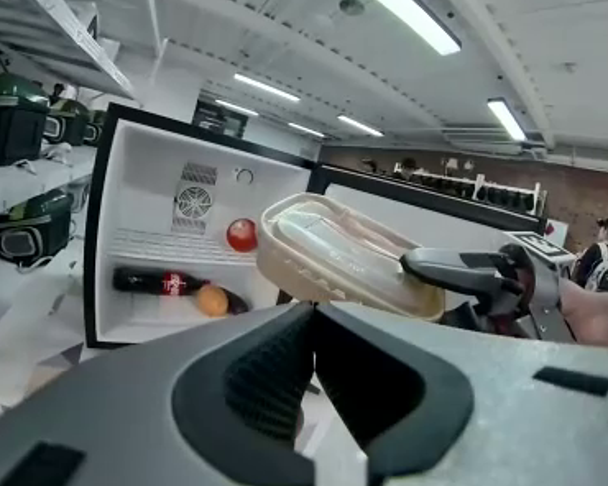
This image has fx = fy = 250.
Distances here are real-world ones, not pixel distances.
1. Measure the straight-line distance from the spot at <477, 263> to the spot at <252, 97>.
15.3 ft
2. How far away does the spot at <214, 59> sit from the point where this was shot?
11.3 ft
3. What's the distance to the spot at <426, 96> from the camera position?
10.0 ft
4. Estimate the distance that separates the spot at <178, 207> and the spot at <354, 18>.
8.3 ft
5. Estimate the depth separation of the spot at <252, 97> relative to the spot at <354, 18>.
7.0 ft
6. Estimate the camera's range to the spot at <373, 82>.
9.7 ft
